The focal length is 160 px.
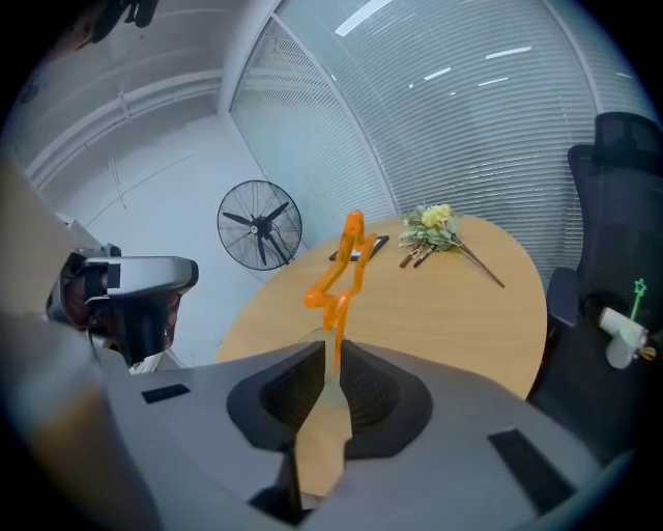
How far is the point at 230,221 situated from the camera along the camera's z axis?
1177 mm

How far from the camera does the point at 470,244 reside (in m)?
0.31

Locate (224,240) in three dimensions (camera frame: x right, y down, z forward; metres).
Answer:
(-0.962, -0.210, 1.225)

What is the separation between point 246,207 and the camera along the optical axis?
1.16 meters

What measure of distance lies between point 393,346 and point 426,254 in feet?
0.83

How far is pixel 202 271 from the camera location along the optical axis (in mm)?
1253

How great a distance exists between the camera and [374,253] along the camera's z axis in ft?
1.68

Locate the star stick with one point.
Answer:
[337,273]

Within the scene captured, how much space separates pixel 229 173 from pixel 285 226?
2.936 ft

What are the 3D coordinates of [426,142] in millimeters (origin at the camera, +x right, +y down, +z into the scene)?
(421, -543, 534)

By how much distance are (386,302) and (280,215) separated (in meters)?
1.20

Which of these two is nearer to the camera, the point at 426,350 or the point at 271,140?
the point at 426,350

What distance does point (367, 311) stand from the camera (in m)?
0.32

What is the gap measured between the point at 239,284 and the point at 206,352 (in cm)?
81.7

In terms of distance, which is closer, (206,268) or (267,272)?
(206,268)

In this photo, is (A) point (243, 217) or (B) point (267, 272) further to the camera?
(B) point (267, 272)

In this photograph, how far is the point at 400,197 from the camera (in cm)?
79.1

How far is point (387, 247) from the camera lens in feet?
1.68
